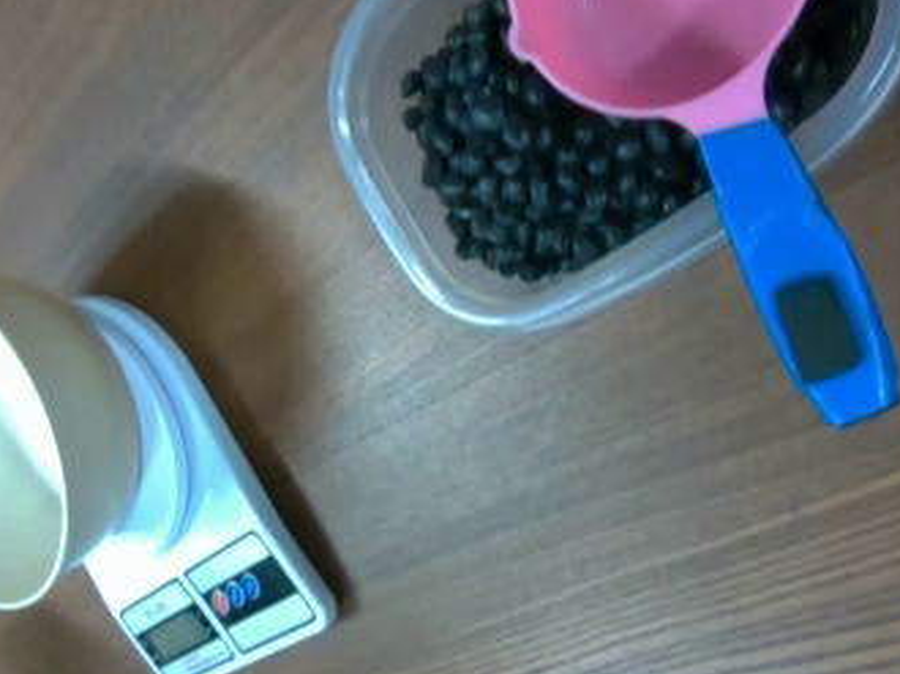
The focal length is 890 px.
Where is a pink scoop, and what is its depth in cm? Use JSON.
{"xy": [655, 36], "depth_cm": 23.9}
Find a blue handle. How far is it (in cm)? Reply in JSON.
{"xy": [795, 249], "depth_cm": 21.9}
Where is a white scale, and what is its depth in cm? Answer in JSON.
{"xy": [219, 596], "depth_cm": 47.0}
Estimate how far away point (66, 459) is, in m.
0.375
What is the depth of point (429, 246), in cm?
29.1
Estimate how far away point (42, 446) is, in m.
0.478
